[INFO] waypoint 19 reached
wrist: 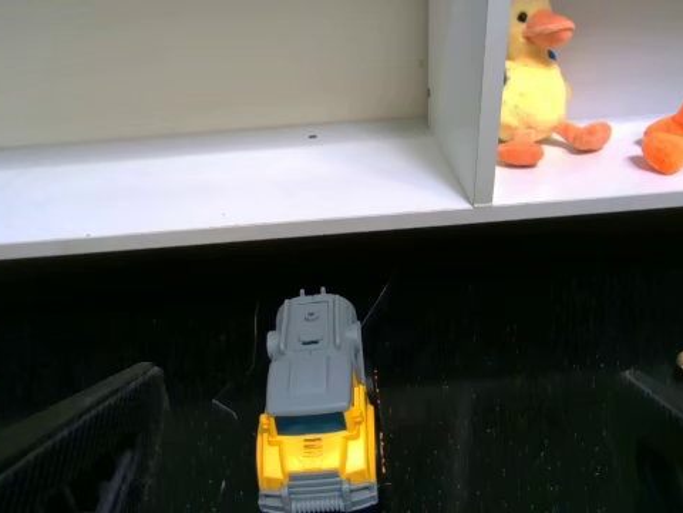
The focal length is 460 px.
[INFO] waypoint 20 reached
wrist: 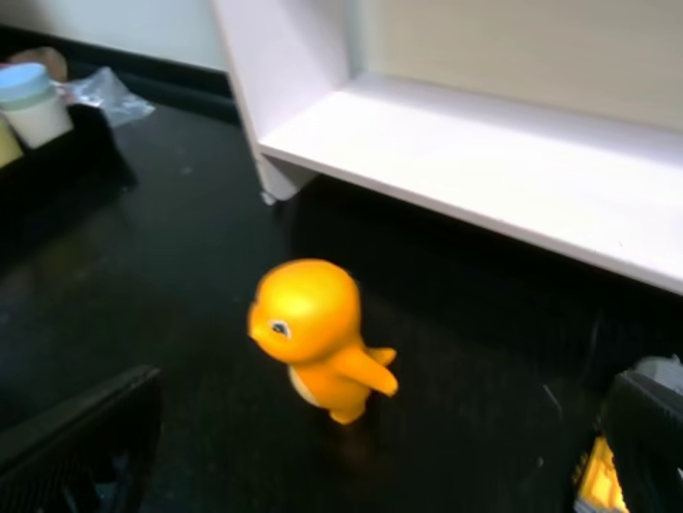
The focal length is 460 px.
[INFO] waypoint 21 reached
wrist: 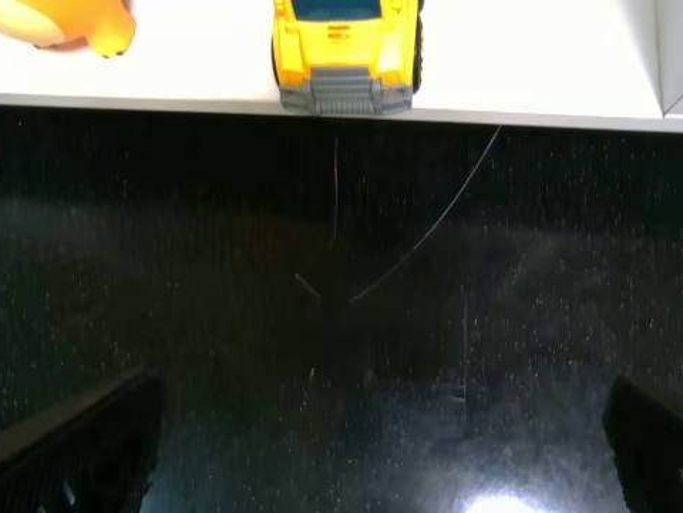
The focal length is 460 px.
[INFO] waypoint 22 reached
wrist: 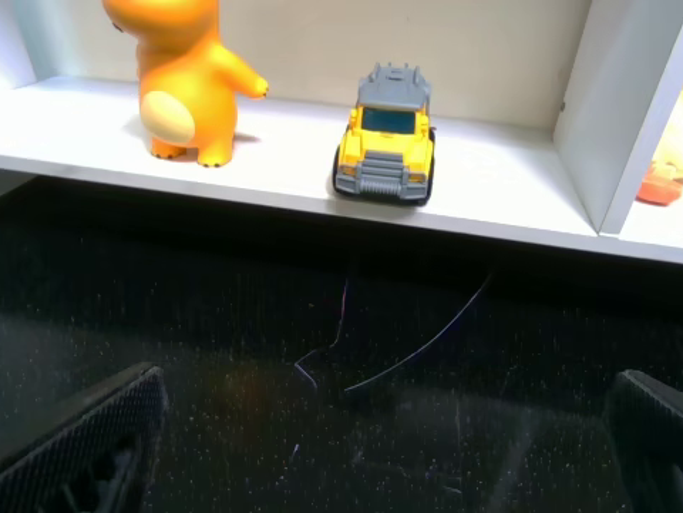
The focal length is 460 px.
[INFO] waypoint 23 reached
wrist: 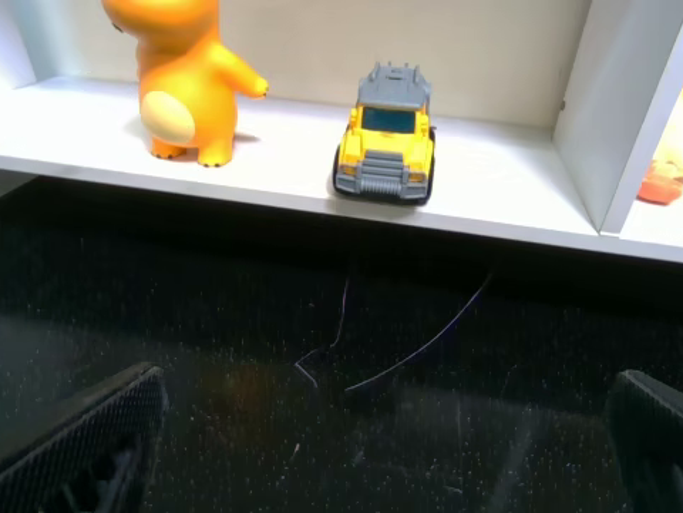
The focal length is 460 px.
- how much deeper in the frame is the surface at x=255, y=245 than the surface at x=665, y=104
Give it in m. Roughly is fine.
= 0.18
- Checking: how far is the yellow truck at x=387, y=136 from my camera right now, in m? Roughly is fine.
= 0.27
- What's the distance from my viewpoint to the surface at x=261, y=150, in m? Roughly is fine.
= 0.37
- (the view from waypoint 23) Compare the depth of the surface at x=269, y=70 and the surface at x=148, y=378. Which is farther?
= surface at x=269, y=70
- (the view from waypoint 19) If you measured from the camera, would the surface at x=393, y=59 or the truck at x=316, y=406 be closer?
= truck at x=316, y=406
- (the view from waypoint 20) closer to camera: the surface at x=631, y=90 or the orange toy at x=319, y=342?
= orange toy at x=319, y=342
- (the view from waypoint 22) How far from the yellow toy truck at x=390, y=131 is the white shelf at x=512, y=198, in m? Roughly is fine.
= 0.10
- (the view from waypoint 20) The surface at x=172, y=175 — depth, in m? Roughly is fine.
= 0.65
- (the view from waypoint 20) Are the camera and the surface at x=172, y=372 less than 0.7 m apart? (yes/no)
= yes
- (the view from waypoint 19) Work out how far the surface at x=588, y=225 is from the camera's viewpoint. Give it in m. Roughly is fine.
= 0.43
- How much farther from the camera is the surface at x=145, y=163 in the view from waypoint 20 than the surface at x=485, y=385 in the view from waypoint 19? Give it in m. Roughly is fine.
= 0.40
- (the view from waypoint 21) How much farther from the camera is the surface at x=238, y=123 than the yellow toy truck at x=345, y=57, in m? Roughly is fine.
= 0.15
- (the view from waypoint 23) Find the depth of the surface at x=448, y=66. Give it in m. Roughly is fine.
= 0.42
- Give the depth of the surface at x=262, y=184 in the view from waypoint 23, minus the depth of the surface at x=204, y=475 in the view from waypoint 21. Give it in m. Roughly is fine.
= 0.05
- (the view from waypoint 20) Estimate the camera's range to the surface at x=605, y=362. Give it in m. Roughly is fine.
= 0.36
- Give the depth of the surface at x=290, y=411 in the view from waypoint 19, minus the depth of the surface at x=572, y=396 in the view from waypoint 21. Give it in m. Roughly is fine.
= -0.05
